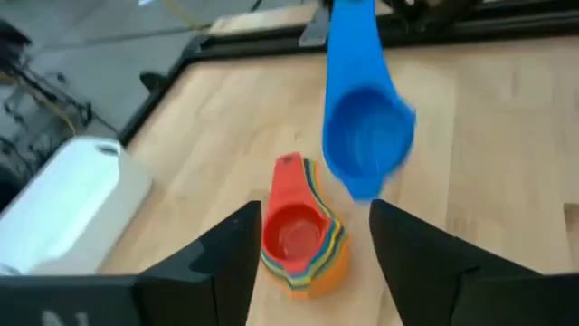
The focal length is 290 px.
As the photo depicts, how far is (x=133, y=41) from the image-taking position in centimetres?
321.1

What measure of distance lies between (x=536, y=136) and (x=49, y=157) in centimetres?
288.4

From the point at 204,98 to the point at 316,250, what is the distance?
419 millimetres

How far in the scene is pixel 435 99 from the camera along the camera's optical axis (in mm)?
384

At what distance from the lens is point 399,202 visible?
1.045 ft

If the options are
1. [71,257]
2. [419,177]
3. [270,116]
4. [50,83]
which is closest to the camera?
[419,177]

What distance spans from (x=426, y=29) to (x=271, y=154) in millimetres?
298

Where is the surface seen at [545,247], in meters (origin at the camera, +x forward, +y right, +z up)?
(0.252, 0.220, -0.071)

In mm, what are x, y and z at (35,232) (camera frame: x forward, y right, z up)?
(428, -379, -98)

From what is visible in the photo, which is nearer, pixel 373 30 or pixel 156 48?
pixel 373 30

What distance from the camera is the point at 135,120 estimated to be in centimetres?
56.5

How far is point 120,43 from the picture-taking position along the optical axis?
3.27m

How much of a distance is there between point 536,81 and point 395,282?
397mm

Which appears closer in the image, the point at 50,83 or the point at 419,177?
the point at 419,177

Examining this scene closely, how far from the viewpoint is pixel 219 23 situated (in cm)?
71.0

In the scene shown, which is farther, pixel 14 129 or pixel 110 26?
pixel 110 26

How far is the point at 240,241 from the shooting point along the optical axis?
7.4 cm

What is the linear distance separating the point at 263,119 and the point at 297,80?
0.316 feet

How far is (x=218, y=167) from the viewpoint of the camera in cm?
43.9

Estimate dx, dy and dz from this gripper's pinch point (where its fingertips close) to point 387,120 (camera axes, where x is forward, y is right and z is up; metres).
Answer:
(0.033, 0.037, 0.041)

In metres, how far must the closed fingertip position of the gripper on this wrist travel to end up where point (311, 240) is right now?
0.17

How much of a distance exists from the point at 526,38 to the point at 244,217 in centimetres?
48.8

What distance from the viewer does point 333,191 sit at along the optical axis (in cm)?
35.3

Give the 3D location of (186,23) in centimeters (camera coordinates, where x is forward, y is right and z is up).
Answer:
(300.4, -108.4, 146.2)

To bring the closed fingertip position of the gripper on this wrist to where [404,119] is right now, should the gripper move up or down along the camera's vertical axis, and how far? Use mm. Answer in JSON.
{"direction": "up", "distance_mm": 41}

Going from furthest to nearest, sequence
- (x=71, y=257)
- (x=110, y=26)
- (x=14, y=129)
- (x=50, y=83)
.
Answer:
(x=110, y=26) > (x=50, y=83) > (x=14, y=129) > (x=71, y=257)

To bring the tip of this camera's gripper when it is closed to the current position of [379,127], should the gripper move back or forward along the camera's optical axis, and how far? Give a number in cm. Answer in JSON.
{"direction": "forward", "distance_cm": 3.7}
